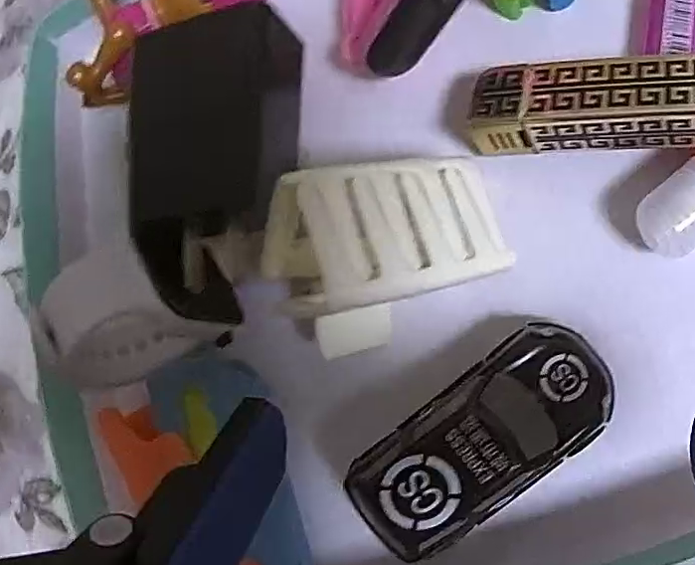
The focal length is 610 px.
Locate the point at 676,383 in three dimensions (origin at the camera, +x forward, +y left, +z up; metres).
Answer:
(0.143, -0.085, -0.028)

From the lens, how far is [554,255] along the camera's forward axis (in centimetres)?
15.9

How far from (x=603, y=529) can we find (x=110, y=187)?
0.199 meters

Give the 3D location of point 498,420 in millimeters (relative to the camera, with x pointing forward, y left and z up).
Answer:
(133, -33, -32)

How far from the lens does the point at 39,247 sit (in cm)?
19.5

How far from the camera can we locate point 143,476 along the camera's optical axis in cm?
16.9

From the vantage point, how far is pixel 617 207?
0.155 metres

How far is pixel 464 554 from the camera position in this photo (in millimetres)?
156

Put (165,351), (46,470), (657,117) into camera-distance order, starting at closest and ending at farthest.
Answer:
(657,117) → (165,351) → (46,470)

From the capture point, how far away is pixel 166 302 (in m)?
0.147

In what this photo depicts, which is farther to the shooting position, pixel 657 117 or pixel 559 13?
pixel 559 13

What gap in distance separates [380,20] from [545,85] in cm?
4.8

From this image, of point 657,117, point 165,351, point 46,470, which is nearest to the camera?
point 657,117

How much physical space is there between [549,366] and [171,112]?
0.360 feet

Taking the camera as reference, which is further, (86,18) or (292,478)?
(86,18)

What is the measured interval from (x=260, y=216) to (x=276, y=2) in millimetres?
107

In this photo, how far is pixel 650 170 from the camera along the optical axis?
152 millimetres

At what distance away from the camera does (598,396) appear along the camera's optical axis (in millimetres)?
137

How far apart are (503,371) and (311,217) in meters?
0.058

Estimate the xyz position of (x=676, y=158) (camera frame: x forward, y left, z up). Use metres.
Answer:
(0.150, -0.091, 0.034)

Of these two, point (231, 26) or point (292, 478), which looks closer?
point (231, 26)

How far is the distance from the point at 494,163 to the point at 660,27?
64mm

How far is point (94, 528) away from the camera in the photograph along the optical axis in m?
0.082
